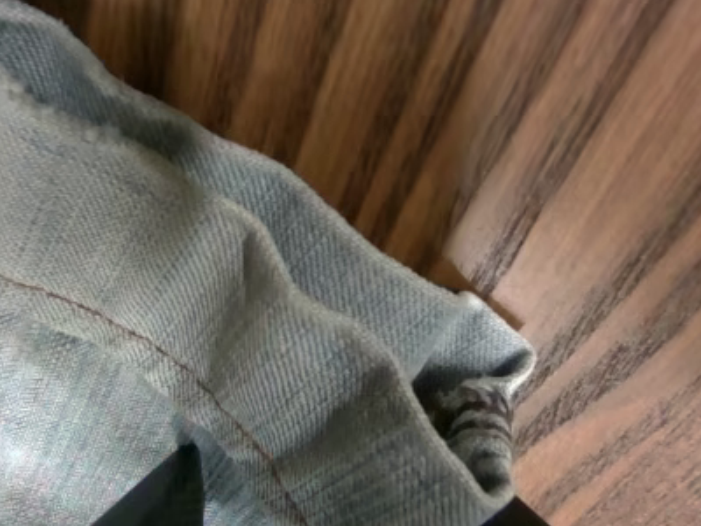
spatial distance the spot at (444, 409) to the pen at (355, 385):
not in view
